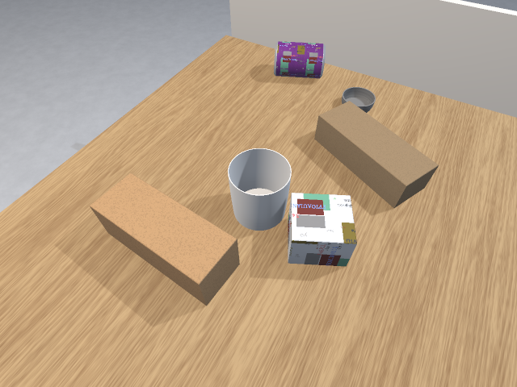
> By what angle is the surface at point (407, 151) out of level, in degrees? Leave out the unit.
0
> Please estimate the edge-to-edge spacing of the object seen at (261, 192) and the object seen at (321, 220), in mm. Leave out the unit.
5
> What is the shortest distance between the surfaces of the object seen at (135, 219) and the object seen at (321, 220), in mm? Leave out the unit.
70
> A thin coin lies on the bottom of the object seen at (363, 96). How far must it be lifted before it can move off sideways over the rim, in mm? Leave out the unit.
23
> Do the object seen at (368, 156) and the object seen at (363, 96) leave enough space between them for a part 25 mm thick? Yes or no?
yes
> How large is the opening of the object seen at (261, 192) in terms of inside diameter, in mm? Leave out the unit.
88
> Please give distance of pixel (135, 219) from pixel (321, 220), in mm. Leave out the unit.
249
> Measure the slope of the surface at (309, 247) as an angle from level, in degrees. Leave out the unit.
90
